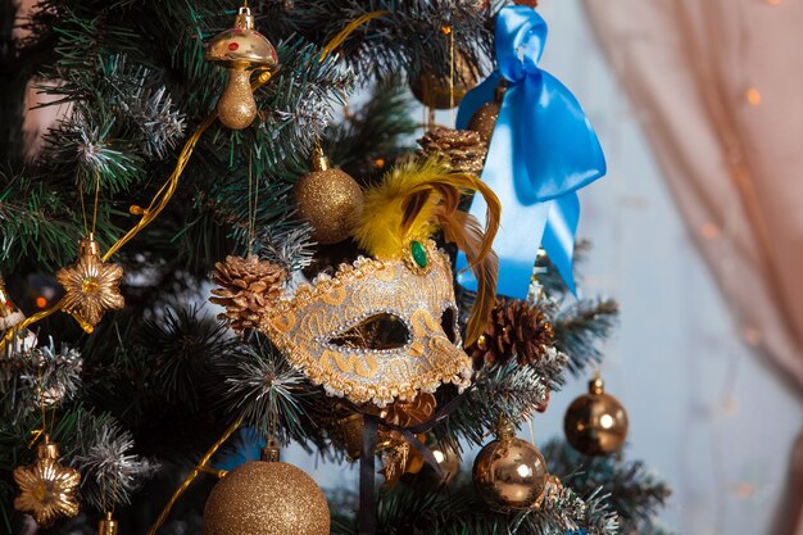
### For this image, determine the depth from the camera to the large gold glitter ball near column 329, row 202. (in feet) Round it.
4

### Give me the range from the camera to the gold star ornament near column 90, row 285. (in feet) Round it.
4

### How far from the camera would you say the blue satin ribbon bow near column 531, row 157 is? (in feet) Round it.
5

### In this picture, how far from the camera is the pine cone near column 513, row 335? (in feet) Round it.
4

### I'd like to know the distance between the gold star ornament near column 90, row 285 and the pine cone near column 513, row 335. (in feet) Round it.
1

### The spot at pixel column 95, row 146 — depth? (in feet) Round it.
4

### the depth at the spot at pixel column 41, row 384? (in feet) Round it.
4

